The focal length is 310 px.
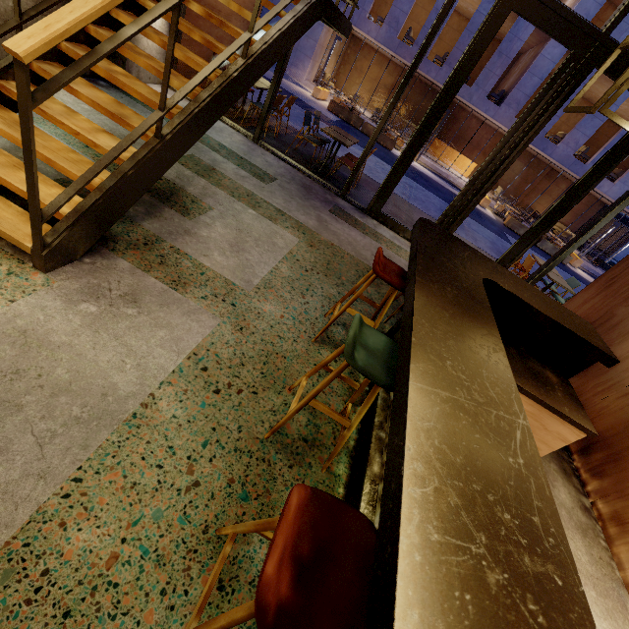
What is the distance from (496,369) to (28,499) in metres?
2.24

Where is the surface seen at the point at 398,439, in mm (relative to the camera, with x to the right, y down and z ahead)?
(268, 400, 1005)

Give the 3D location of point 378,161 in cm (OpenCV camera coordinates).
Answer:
(270, -640, 1317)

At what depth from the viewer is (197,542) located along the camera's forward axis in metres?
1.54

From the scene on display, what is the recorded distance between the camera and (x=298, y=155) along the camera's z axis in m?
6.90

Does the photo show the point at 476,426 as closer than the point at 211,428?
Yes

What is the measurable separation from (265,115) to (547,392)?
612 cm

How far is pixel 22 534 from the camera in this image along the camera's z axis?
4.25ft

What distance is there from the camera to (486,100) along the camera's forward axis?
17781mm

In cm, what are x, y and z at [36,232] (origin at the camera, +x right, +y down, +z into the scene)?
(-173, -51, 196)

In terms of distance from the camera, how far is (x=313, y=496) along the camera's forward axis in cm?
101

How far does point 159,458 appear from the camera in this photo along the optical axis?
1.71m

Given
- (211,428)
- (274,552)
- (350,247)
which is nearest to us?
(274,552)

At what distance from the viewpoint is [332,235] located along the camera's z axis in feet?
15.8

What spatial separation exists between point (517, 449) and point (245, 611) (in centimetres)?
107

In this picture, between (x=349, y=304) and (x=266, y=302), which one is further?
(x=266, y=302)

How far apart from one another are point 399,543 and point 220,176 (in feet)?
15.4

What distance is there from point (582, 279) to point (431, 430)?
20881 millimetres

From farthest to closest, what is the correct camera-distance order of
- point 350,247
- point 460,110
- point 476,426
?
point 460,110 > point 350,247 > point 476,426

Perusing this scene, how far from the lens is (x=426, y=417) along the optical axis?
1.09m

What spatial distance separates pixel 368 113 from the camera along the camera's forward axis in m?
24.0

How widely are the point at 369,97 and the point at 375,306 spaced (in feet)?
92.6

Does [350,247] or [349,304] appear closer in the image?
[349,304]
